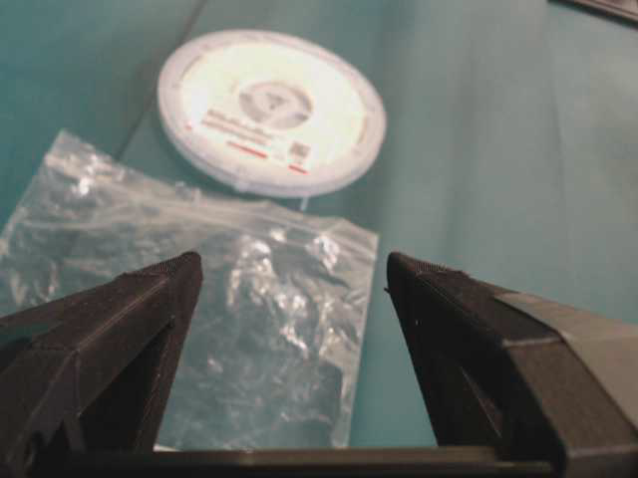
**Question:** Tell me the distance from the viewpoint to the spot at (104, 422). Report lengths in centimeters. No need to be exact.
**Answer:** It's 12 cm away.

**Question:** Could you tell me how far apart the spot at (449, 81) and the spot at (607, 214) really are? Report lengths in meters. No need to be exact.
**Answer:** About 0.18 m apart.

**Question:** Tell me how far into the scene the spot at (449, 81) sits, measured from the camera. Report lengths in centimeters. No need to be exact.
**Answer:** Approximately 56 cm.

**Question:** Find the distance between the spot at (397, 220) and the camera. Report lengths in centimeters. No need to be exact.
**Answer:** 45 cm.

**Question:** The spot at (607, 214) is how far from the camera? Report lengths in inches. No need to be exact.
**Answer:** Somewhere near 20 in.

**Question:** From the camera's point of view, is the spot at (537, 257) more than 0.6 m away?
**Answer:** No.

